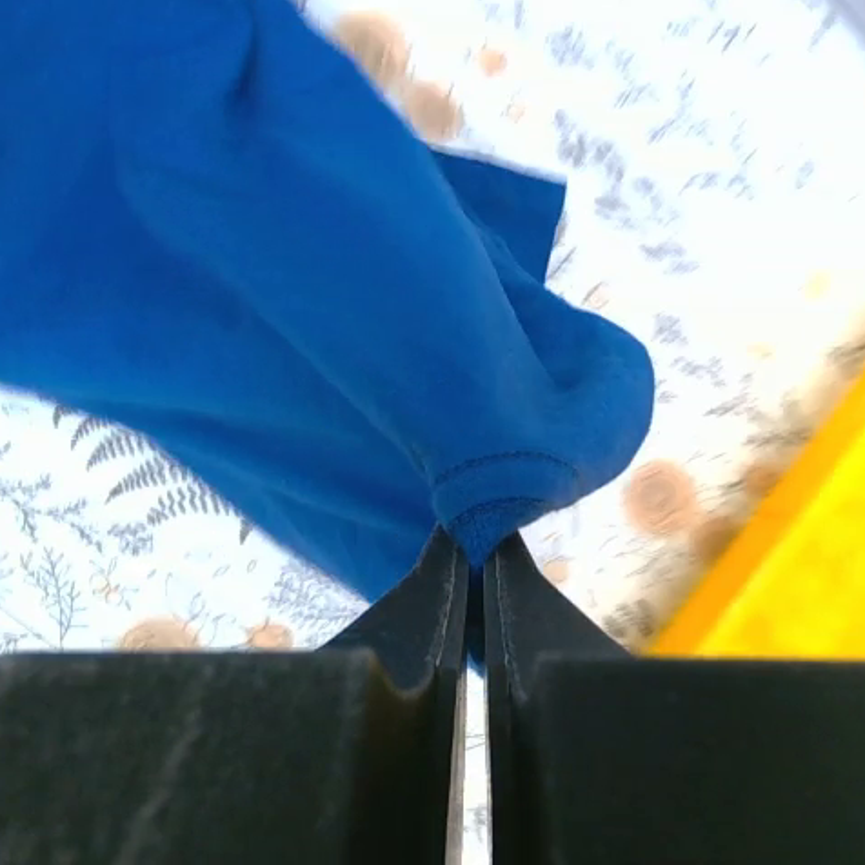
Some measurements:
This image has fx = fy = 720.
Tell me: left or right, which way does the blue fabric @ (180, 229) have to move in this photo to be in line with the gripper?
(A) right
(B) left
(A) right
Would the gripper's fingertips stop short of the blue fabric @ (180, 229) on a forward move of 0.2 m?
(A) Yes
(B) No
(B) No
